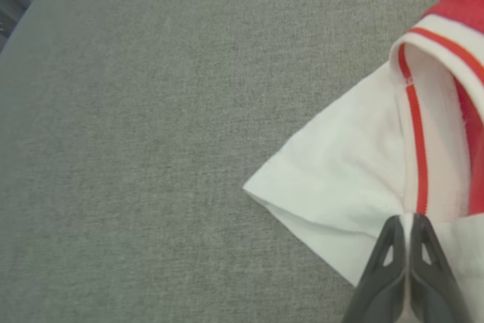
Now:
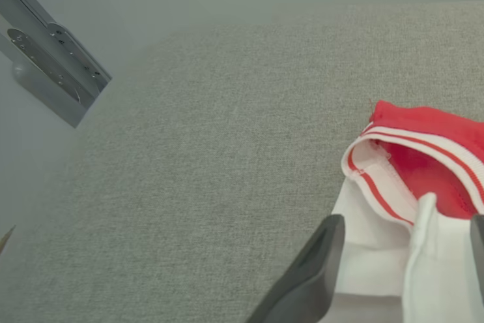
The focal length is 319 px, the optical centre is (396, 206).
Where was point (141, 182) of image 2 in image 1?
[60, 121]
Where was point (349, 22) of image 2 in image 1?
out of view
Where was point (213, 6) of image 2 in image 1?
out of view
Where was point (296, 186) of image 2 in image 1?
[249, 111]
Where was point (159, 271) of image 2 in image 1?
[86, 229]
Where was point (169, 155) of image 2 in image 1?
[91, 85]
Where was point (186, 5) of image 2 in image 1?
out of view
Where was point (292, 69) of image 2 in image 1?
out of view
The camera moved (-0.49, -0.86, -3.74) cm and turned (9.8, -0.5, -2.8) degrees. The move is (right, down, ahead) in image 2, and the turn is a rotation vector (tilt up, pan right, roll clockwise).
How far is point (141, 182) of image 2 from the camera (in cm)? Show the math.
Same point in image 1: (60, 121)
Lens distortion: too large to triangulate
Depth by eye ≈ 19.6 cm
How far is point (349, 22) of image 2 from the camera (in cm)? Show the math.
Same point in image 1: out of view, so can't triangulate
Depth by eye ≈ 27.6 cm
